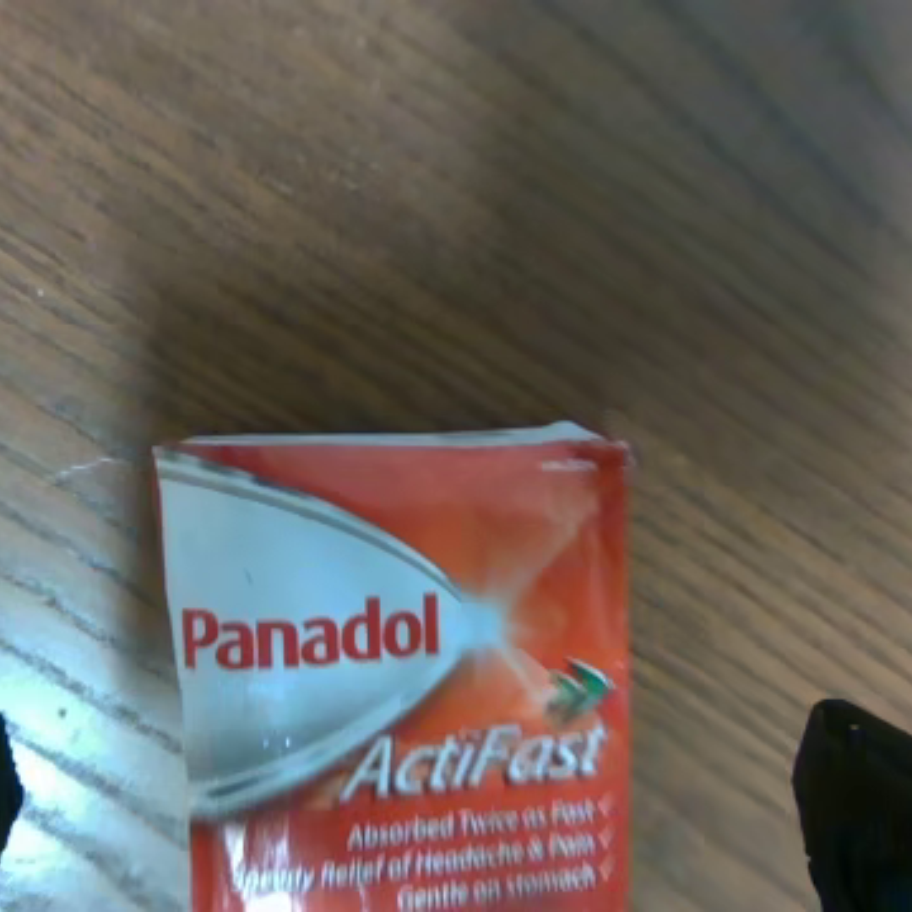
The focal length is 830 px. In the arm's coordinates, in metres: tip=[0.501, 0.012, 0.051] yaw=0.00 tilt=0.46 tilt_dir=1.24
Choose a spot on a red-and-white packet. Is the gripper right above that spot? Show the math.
Red-and-white packet: at (399, 566)
Going straight down, the gripper lands at: (354, 689)
Error right in the image ≈ 0.006 m
Error up in the image ≈ 0.018 m
Image right, in the arm's axes = (cos(yaw), sin(yaw)) = (cos(0.00), sin(0.00)) = (1.000, 0.000)
Image up, in the arm's axes = (-sin(yaw), cos(yaw)) = (0.000, 1.000)
Move = error right × image right + error up × image up = 0.006 × (1.000, 0.000) + 0.018 × (0.000, 1.000) = (0.006, 0.018) m
Goal = tip + move = (0.501, 0.012) + (0.006, 0.018) = (0.507, 0.030) m
Length of the move = √(0.006² + 0.018²) = 0.019 m
Lined up (within 0.02 m)? 0.019 < 0.02, so yes
